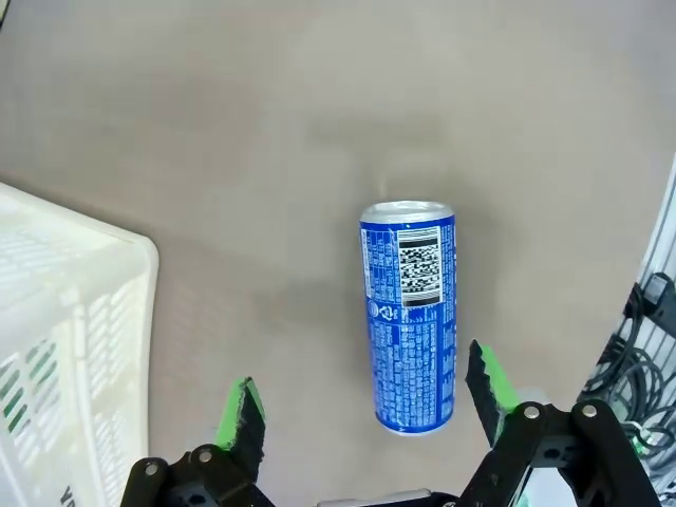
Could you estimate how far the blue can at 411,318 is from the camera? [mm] 192
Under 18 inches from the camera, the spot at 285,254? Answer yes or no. Yes
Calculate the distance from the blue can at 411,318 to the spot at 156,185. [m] 0.19
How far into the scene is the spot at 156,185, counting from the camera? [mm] 238
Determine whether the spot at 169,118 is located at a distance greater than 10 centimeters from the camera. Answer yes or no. Yes
